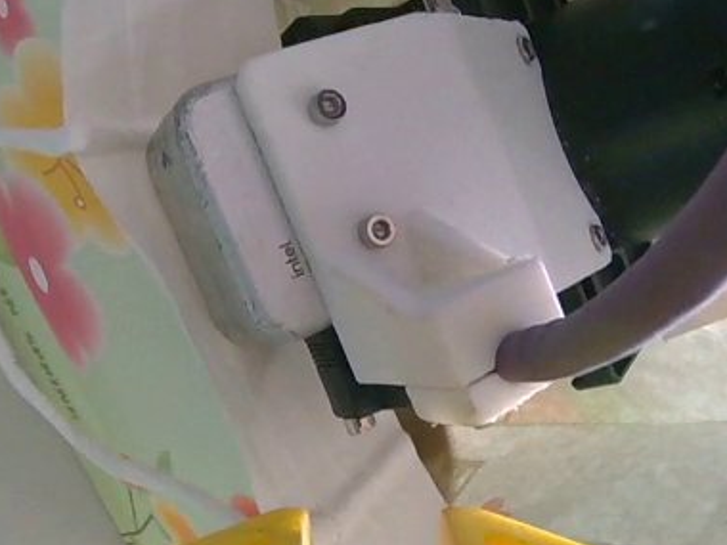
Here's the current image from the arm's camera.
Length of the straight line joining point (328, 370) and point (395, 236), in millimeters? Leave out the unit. 24
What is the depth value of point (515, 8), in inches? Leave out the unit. 6.4
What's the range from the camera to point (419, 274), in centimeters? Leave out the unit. 11.4
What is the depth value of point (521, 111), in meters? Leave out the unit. 0.141
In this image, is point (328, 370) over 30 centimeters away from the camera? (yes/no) No.
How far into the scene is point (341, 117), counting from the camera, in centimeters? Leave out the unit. 11.2
